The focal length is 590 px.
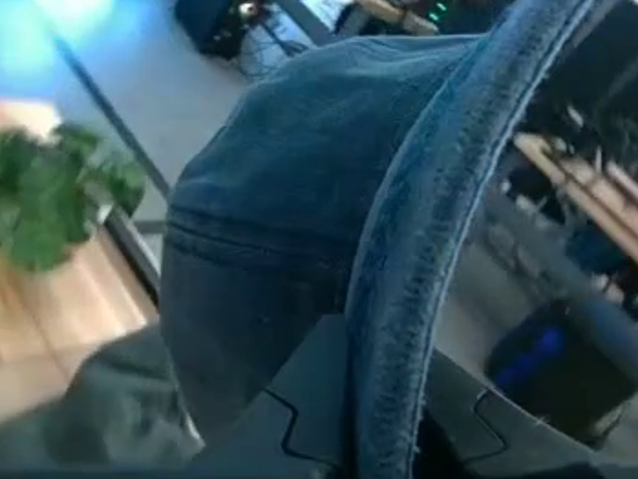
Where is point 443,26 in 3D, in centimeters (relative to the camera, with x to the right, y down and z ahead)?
(68.8, -118.1, 333.3)

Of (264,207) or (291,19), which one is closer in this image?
(264,207)

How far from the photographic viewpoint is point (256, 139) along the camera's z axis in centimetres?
13.7

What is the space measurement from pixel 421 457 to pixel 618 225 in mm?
2958

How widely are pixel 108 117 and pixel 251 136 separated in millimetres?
2418

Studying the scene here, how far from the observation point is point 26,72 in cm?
227.1

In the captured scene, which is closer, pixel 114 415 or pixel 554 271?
pixel 114 415

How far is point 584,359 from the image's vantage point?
2.578 meters

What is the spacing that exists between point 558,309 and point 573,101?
123.6 centimetres

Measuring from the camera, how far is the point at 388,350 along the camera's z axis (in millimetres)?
73

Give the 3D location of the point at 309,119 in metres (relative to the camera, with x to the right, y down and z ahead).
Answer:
(-0.002, -0.026, 0.130)

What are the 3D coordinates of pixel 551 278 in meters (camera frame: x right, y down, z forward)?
(1.158, 0.196, 2.986)

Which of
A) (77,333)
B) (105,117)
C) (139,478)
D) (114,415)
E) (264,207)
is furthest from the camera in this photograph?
(105,117)

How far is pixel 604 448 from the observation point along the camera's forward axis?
2913 mm

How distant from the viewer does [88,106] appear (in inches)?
92.44

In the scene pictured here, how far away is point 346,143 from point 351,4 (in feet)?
10.788

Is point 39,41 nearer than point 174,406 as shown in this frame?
No

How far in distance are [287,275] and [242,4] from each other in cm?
332.6

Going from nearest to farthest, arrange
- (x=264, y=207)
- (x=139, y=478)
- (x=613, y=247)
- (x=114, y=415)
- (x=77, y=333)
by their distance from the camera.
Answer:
(x=139, y=478) → (x=264, y=207) → (x=114, y=415) → (x=77, y=333) → (x=613, y=247)

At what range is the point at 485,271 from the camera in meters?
3.318

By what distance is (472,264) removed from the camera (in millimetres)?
3306

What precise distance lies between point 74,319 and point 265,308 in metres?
0.547

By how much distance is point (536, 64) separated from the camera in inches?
2.90
